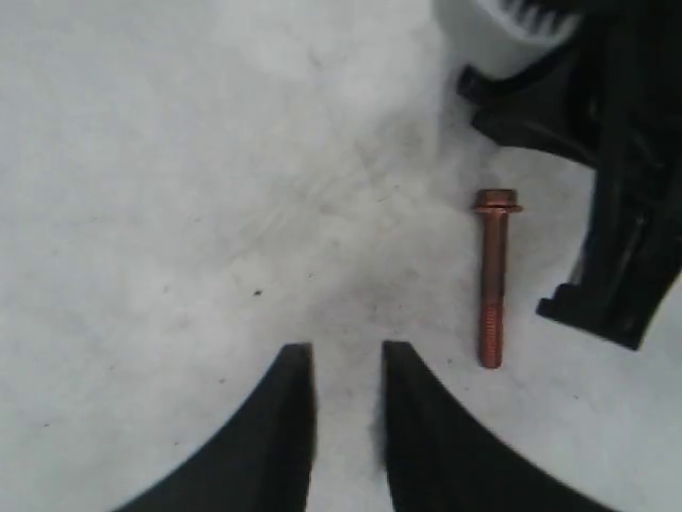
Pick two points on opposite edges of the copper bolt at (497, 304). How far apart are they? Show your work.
Physical size: about 7.9 cm
Edge pixels: (497, 189), (497, 368)
Apparent size = 368 - 189 = 179 px
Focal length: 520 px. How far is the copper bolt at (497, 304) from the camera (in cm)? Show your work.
Depth = focal length * physical size / apparent size = 520 * 7.9 / 179 = 22.9 cm
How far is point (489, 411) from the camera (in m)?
0.237
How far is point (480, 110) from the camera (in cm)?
22.7
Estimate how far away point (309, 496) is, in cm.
21.6
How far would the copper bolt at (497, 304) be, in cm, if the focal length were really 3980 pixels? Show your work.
Depth = focal length * physical size / apparent size = 3980 * 7.9 / 179 = 175.7 cm
